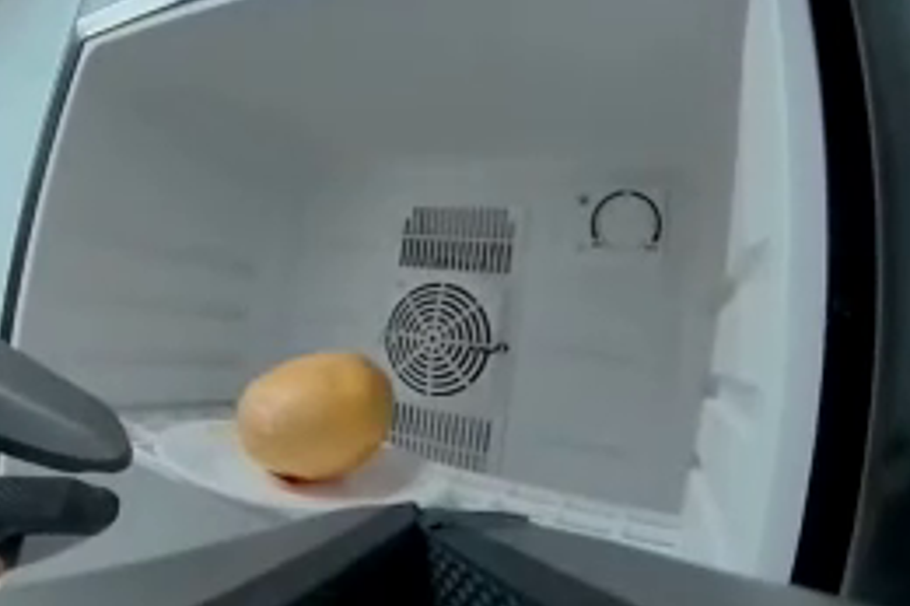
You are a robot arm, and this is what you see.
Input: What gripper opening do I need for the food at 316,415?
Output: 7.1 centimeters
